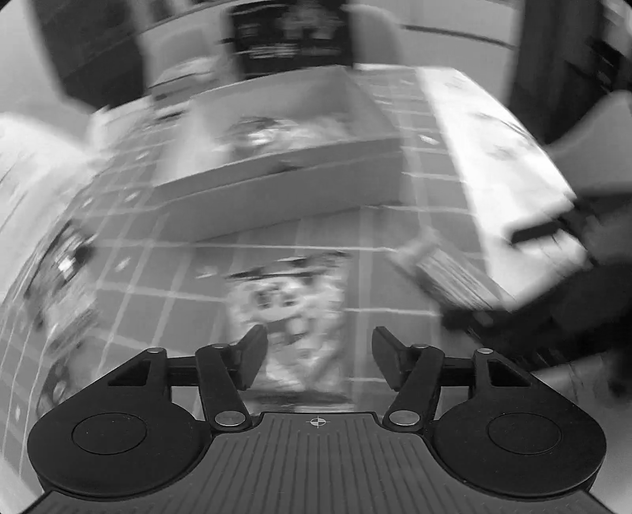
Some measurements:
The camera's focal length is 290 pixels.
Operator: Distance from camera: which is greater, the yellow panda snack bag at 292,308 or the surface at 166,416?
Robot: the yellow panda snack bag at 292,308
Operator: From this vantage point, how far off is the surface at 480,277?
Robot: 19.7 centimetres
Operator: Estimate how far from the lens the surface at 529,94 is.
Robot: 189.8 centimetres
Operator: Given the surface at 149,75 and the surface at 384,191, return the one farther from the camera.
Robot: the surface at 149,75
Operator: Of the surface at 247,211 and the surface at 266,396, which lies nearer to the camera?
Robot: the surface at 266,396
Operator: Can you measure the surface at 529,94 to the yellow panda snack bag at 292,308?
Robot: 308.8 centimetres
